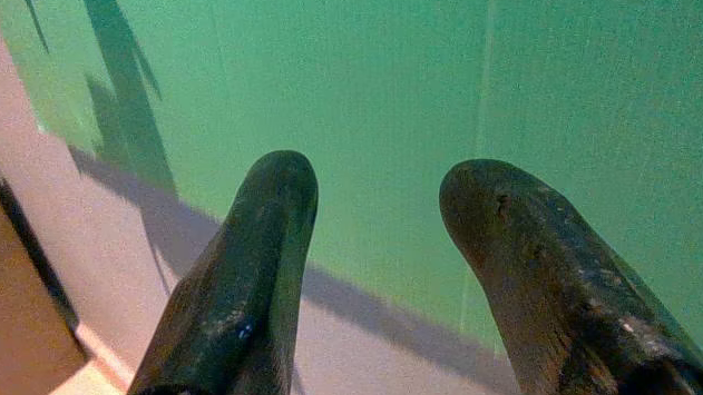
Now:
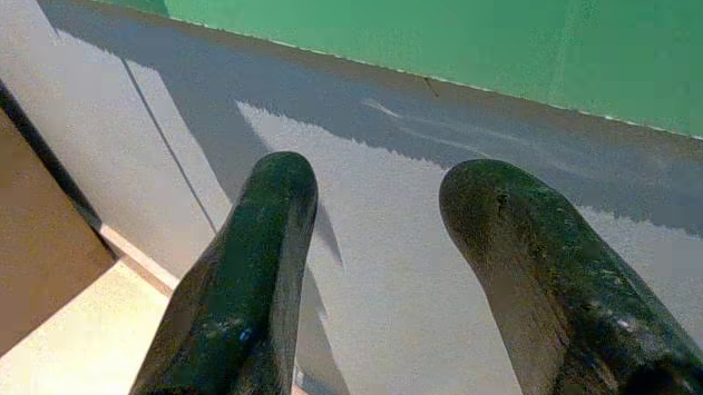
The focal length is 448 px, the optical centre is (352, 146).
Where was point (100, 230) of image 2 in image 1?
[76, 329]
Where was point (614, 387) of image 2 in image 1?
on the gripper
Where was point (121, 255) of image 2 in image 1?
[92, 356]
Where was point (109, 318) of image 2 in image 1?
out of view
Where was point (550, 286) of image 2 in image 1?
on the gripper
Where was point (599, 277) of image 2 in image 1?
on the gripper
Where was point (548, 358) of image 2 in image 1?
on the gripper
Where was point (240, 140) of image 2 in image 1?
hidden
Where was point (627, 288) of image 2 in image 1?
on the gripper
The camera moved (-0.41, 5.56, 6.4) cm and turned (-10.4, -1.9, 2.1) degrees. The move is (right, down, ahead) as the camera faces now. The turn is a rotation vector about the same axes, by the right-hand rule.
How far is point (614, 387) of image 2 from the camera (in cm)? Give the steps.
Same point in image 1: it moves with the camera, so can't triangulate
Depth ≈ 5.4 cm
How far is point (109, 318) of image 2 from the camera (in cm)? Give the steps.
Same point in image 1: out of view, so can't triangulate
Depth ≈ 84.1 cm
